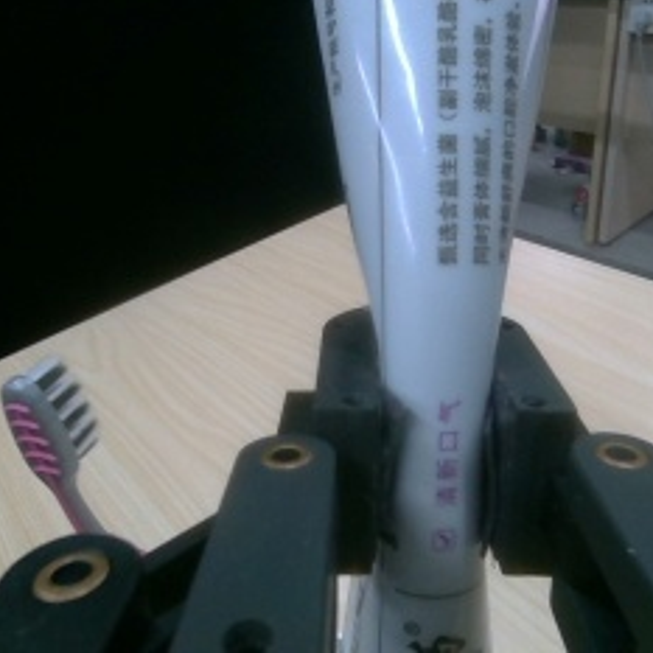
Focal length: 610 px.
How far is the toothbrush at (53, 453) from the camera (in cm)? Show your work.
Real size ≈ 1.7 cm
Opposite edges: (29, 465), (95, 435)
Apparent size = √((95 - 29)² + (465 - 435)²) = 72 px
Distance from the camera = focal length × real size / apparent size = 610 × 1.7 / 72 = 14.4 cm
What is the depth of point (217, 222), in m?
0.65
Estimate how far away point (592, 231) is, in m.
1.90
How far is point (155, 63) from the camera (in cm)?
56.1
